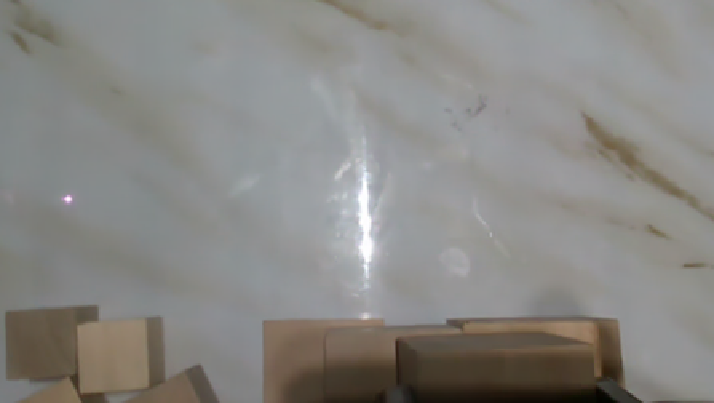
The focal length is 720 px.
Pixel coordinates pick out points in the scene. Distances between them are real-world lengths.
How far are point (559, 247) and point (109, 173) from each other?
0.720 ft

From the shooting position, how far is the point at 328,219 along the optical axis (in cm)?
34.8

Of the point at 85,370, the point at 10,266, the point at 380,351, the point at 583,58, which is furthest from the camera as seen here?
the point at 583,58

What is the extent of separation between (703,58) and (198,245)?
0.876ft

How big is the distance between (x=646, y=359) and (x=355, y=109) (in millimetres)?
186

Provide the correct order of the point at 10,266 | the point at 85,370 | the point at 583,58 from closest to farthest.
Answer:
the point at 85,370
the point at 10,266
the point at 583,58

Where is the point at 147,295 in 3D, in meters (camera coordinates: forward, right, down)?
(0.341, -0.098, 0.044)

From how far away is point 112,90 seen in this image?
13.91 inches

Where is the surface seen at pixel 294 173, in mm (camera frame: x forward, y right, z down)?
(351, -30, -13)

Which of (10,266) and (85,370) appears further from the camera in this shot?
(10,266)

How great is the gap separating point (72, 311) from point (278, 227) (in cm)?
9.7

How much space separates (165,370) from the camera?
336 mm

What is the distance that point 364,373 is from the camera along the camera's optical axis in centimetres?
24.0

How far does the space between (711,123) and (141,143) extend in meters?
0.280

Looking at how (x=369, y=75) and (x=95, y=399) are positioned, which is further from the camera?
(x=369, y=75)

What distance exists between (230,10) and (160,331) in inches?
6.24

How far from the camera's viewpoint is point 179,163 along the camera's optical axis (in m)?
0.350

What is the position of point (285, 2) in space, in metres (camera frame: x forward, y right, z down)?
(0.362, -0.035, -0.098)

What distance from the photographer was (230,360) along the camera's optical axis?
33.8 cm

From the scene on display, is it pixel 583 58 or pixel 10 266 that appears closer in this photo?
pixel 10 266

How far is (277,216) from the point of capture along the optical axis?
1.140ft

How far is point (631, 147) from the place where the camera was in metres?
0.357

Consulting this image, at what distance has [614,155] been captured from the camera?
0.356 m
